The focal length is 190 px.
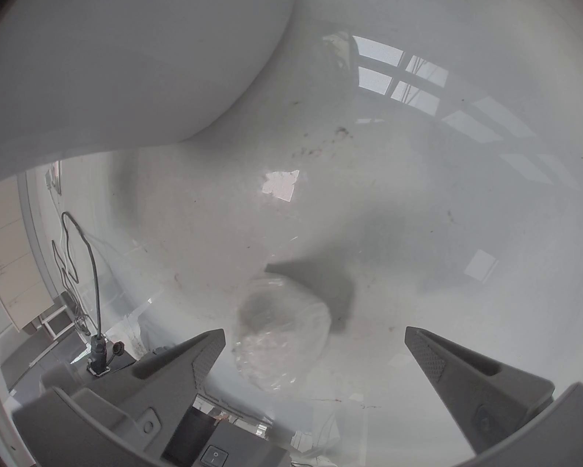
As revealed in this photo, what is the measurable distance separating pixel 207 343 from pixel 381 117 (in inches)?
5.56

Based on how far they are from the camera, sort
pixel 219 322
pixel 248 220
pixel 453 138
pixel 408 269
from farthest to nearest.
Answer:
pixel 219 322
pixel 248 220
pixel 408 269
pixel 453 138

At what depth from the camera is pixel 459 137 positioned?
0.074m

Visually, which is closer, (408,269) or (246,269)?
(408,269)

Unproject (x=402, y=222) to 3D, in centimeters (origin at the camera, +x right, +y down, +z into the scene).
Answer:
(6.5, -0.7, 10.1)

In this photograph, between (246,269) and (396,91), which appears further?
(246,269)

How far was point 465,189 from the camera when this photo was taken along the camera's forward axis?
82 mm

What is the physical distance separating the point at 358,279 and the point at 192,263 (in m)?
0.143

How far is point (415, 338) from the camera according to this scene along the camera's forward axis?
0.075m

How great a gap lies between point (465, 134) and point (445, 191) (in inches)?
1.39

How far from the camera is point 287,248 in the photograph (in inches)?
5.10

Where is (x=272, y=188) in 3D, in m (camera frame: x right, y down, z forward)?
(-0.012, -0.028, 0.119)

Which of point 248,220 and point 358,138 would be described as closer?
point 358,138

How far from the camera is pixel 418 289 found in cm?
10.9

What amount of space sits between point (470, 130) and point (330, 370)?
224 mm

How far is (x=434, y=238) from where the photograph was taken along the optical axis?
0.096m

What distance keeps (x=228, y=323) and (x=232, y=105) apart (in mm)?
188

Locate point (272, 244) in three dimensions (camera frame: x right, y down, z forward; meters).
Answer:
(-0.013, 0.008, 0.132)

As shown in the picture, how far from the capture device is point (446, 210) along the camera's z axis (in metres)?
0.089

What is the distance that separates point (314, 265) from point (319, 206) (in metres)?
0.040

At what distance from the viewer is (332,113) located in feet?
0.308

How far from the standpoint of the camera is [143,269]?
19.8 cm

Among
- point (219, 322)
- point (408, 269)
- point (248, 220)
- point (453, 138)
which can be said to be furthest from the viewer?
point (219, 322)
